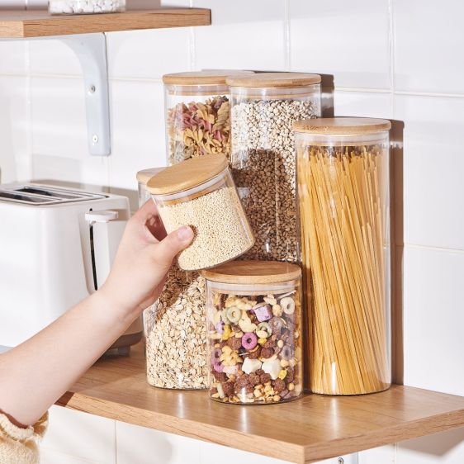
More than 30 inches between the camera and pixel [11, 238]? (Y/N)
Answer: Y
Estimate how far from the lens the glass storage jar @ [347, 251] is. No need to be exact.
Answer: Roughly 147 centimeters
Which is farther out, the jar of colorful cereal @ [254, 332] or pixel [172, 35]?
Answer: Pixel [172, 35]
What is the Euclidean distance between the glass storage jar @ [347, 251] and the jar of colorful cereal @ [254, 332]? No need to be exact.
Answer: Roughly 12 centimeters
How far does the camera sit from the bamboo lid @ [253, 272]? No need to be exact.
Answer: Roughly 148 centimeters
